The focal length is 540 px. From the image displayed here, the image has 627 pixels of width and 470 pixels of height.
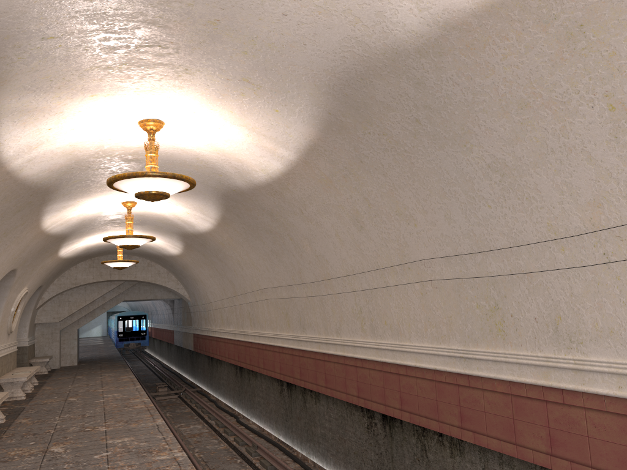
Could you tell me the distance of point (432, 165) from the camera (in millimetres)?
4979

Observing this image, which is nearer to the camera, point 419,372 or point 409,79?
point 409,79

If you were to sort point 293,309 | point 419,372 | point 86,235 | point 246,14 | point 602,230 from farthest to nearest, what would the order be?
point 86,235, point 293,309, point 419,372, point 246,14, point 602,230

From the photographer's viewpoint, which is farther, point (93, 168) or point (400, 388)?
point (93, 168)

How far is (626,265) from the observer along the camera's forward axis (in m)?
3.73

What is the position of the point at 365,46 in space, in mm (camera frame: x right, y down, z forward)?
(406, -1464, 4207)

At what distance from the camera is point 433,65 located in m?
4.05

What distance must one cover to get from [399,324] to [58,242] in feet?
30.8

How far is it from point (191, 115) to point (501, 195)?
142 inches

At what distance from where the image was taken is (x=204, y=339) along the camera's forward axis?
62.0ft

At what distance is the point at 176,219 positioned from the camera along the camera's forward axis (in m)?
12.1

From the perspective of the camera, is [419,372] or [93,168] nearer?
[419,372]

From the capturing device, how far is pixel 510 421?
4924 mm

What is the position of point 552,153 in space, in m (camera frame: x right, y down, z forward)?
(1.71, -0.58, 3.88)

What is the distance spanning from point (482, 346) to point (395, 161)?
1.99 meters

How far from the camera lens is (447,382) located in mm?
5809

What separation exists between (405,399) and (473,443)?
116cm

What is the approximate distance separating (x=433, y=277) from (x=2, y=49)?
173 inches

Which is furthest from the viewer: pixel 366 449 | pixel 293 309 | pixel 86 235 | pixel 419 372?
pixel 86 235

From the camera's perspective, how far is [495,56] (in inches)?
144

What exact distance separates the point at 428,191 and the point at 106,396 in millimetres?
9876

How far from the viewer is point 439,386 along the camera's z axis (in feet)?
19.5

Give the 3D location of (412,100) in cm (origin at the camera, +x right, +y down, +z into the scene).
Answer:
(82, -112, 451)
